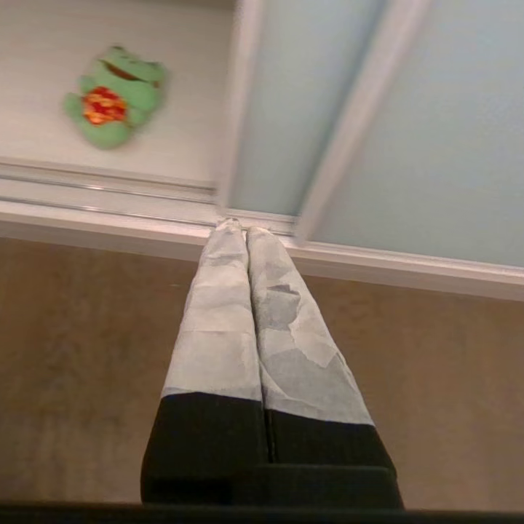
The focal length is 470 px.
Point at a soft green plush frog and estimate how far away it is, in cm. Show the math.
Pixel: (118, 100)
Endpoints: (84, 135), (145, 61)
Span in the image = √((145 − 84)² + (135 − 61)²) = 96 px
Actual span ≈ 16.2 cm
Distance = focal length × actual span / span in the image = 470 × 16.2 / 96 = 79.3 cm
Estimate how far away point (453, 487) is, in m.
0.678
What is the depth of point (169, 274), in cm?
79.3
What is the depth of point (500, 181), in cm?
57.3
